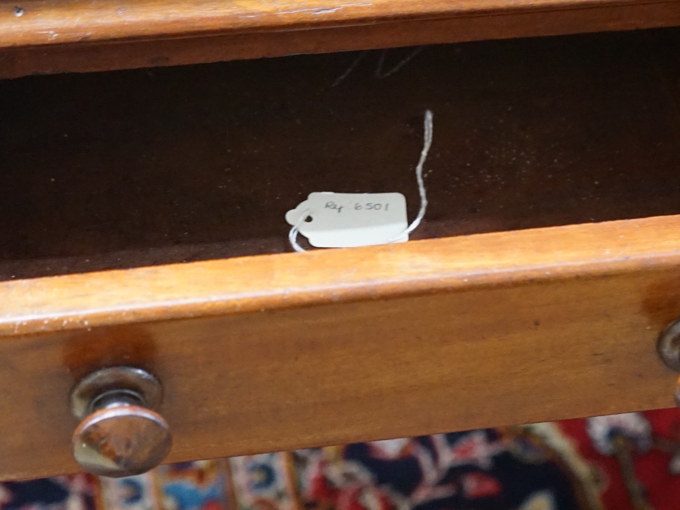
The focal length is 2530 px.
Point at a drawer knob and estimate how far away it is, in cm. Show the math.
Position in the image: (118, 423)
Edges: (112, 366), (125, 476)
Span in pixels = sqrt((125 - 112)^2 + (476 - 366)^2) = 111 px
Real span: about 4.1 cm
Distance = focal length * real span / span in pixels = 2530 * 4.1 / 111 = 93.5 cm
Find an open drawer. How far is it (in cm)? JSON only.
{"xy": [391, 323], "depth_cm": 93.7}
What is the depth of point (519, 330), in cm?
95.1
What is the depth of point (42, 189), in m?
1.091
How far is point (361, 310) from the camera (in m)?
0.928
